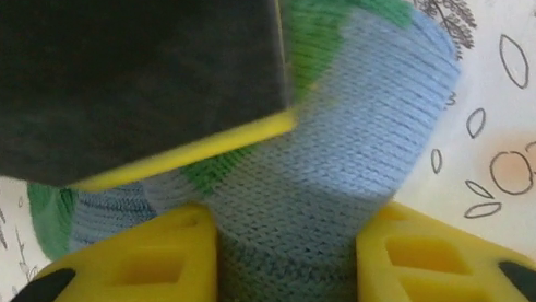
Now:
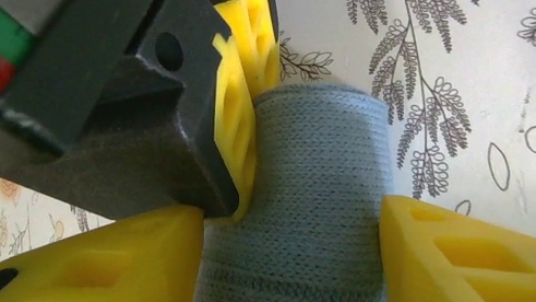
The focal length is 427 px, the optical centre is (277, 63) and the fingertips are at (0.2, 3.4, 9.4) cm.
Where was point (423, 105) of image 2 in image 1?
[414, 7]
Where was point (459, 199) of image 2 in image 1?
[470, 109]
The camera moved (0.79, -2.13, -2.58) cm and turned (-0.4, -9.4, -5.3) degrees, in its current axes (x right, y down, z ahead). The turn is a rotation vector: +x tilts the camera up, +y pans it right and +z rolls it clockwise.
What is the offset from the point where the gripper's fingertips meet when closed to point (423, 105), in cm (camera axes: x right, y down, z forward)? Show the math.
Match in image 1: (414, 7)
Lens distortion: small
Without the rotation = (414, 7) rotated by (0.4, 9.4, 5.3) degrees = (502, 17)
Shift in y = 17 - 105 = -88 px
Pixels from centre = 17 - 63 = -46 px
Depth = (focal length * move down - pixels from centre * move ahead) / shift = (427 * (-2.13) - (-46) * (-2.58)) / (-88) = (-909.51 - 118.68) / (-88) = -1028.19 / (-88) = 11.7 cm
Right of the camera = (x - centre x) * depth / focal length = (423 - 277) * 11.7 / 427 = 4.0 cm
Down from the camera = (y - centre y) * depth / focal length = (105 - 63) * 11.7 / 427 = 1.2 cm
From the fingertips = (right, down, depth) - fingertips = (4.0, 1.2, 11.7) - (0.2, 3.4, 9.4) = (3.8, -2.2, 2.3) cm
Between the fingers? no
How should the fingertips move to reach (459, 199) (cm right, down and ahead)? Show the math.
Match in image 1: (470, 109)
Lens distortion: small
Without the rotation = (470, 109) rotated by (0.4, 9.4, 5.3) degrees = (556, 133)
Shift in x = 556 - 459 = 97 px
Pixels from centre = 556 - 277 = 279 px
Depth = (focal length * move right - pixels from centre * move ahead) / shift = (427 * 0.79 - 279 * (-2.58)) / 97 = (337.33 - (-719.82)) / 97 = 1057.15 / 97 = 10.9 cm
Right of the camera = (x - centre x) * depth / focal length = (459 - 277) * 10.9 / 427 = 4.6 cm
Down from the camera = (y - centre y) * depth / focal length = (199 - 63) * 10.9 / 427 = 3.5 cm
From the fingertips = (right, down, depth) - fingertips = (4.6, 3.5, 10.9) - (0.2, 3.4, 9.4) = (4.4, 0.1, 1.5) cm
Between the fingers? maybe
